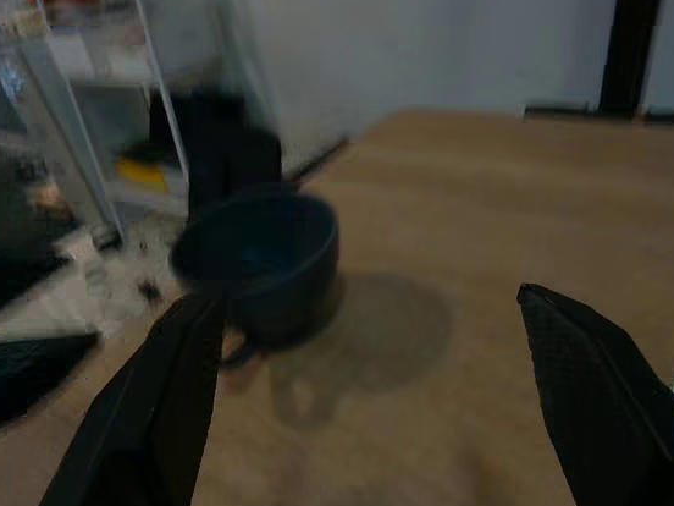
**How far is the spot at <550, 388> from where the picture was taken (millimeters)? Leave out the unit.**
95

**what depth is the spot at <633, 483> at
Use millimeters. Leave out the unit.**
70

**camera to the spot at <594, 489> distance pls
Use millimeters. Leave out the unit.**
79

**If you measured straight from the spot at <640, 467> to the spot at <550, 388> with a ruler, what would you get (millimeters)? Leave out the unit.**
27

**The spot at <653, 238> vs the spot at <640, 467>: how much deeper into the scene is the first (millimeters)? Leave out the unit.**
242

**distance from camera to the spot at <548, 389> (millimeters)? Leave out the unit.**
96

